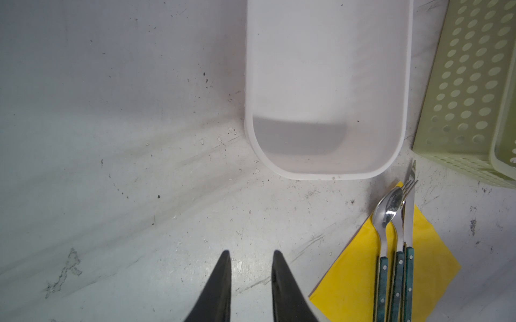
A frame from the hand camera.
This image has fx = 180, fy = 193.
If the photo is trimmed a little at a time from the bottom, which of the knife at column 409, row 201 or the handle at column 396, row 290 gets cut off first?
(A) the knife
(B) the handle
B

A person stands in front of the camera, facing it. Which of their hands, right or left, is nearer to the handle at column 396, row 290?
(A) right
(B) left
B

